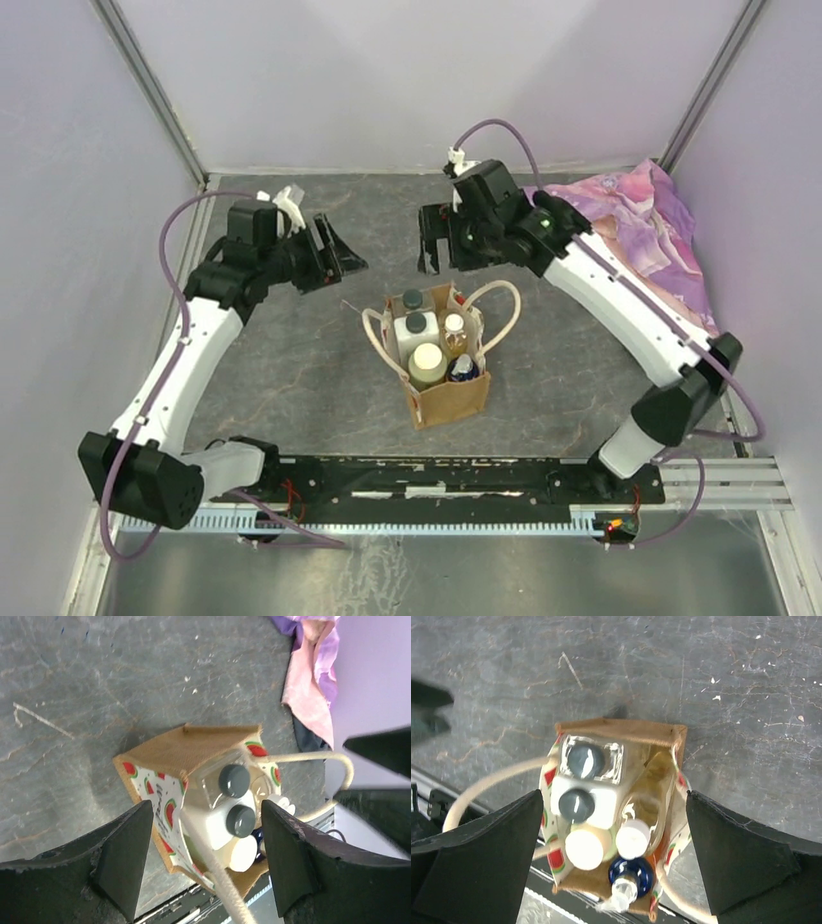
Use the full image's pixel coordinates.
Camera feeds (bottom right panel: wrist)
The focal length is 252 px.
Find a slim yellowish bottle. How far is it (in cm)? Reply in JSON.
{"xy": [636, 835], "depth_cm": 23.6}
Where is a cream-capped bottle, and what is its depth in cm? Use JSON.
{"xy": [584, 848], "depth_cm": 27.8}
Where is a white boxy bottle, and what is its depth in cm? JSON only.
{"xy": [581, 802], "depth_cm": 24.5}
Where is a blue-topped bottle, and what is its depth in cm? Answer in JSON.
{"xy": [631, 872], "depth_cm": 28.6}
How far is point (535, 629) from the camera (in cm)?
41.5
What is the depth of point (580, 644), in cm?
39.8
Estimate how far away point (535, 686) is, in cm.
43.4
